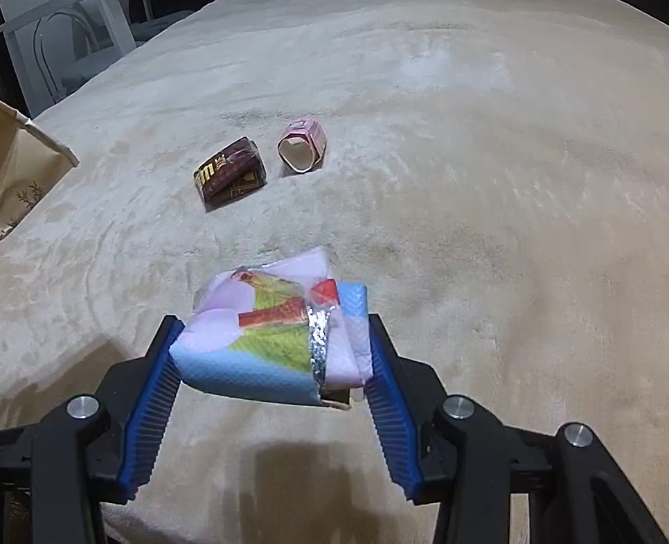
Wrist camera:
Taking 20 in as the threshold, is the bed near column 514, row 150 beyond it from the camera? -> No
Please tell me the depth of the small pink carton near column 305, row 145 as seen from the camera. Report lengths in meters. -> 0.314 m
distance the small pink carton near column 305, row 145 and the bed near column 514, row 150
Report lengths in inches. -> 7.0 in
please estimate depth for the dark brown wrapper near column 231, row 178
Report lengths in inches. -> 12.3 in
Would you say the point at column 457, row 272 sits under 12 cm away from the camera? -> No
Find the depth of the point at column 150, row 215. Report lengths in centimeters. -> 32.5 cm
